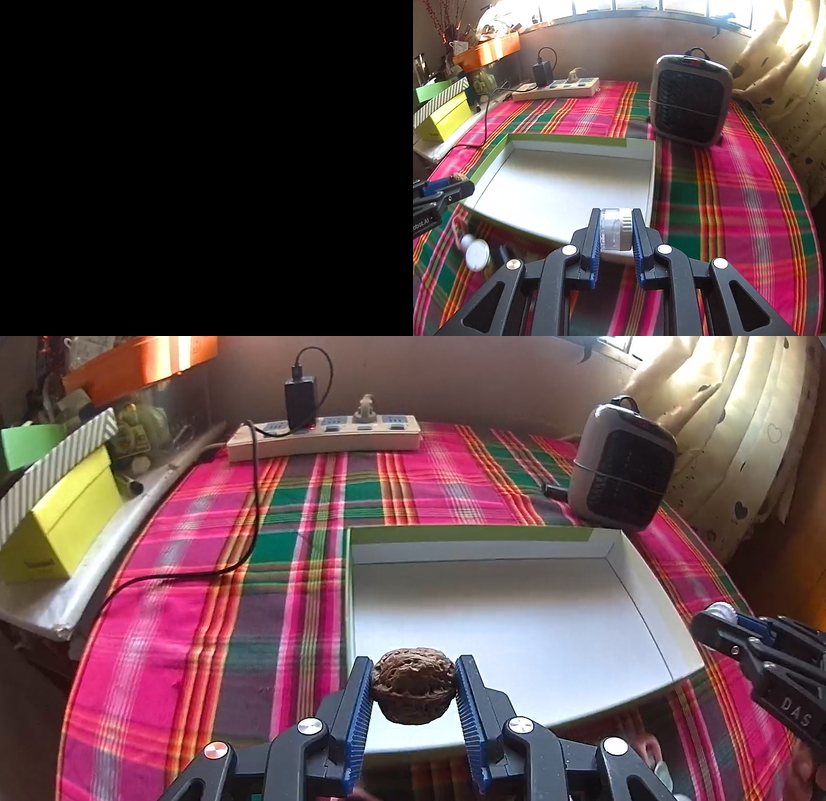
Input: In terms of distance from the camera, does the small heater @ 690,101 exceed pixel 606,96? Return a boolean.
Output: False
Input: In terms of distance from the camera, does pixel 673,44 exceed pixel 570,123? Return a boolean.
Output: True
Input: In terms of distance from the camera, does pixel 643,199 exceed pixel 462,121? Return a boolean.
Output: False
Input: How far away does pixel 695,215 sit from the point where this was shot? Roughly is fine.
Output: 19 centimeters
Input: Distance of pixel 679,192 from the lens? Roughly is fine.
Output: 22 centimeters
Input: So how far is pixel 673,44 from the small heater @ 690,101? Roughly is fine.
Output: 34 centimeters
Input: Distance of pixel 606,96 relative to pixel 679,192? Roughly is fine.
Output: 30 centimeters
